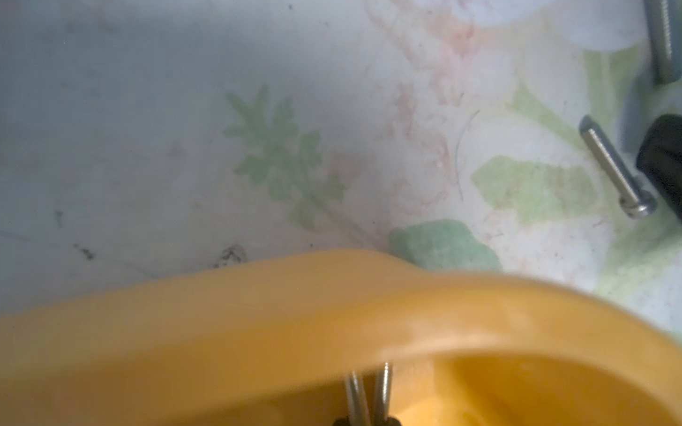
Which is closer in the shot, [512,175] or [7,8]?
[7,8]

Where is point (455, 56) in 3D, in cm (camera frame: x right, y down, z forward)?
(3.1, -3.8, 8.5)

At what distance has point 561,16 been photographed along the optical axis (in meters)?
0.088

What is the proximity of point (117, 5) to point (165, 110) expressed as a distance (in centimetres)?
2.0

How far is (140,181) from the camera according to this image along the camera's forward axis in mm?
79

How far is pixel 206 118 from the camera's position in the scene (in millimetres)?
79

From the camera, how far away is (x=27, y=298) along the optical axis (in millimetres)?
79

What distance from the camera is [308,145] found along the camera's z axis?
0.083 meters

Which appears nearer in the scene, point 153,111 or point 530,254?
point 153,111

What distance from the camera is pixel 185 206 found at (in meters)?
0.081

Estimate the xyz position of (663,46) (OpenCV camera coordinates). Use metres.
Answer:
(0.098, -0.047, 0.092)

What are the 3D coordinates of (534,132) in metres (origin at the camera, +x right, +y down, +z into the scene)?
(0.058, -0.022, 0.092)

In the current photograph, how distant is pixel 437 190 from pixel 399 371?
0.054 metres

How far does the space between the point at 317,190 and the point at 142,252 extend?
45 mm

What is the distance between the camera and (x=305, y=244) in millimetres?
87

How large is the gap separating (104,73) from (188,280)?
0.151ft

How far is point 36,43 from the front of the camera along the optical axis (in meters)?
0.073

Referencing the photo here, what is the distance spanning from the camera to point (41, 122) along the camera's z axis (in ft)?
0.246

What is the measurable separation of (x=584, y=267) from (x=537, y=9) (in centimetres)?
7.7

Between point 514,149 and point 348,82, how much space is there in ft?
0.170
